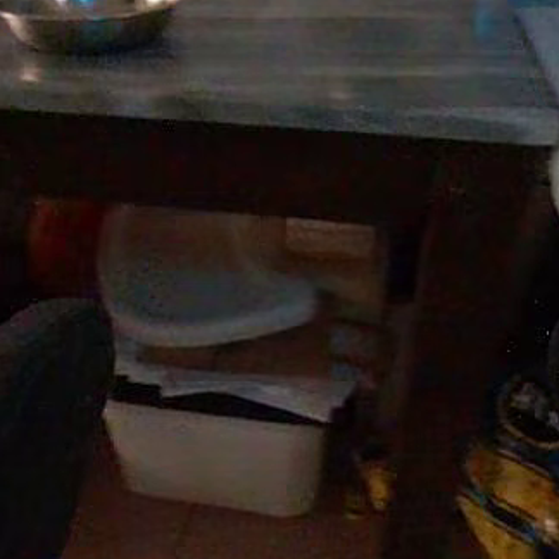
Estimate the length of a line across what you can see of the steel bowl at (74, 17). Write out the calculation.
Actual size ≈ 11.3 cm
Opposite edges: (10, 26), (176, 4)
Size in pixels = √((176 - 10)² + (26 - 4)²) = 167 px
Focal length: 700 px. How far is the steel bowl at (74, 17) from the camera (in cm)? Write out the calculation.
Depth = focal length × actual size / size in pixels = 700 × 11.3 / 167 = 47.4 cm
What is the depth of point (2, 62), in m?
0.455
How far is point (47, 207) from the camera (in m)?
1.026
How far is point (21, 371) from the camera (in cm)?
7.4
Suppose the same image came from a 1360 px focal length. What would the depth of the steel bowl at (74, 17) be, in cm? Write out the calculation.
Depth = focal length × actual size / size in pixels = 1360 × 11.3 / 167 = 92.0 cm
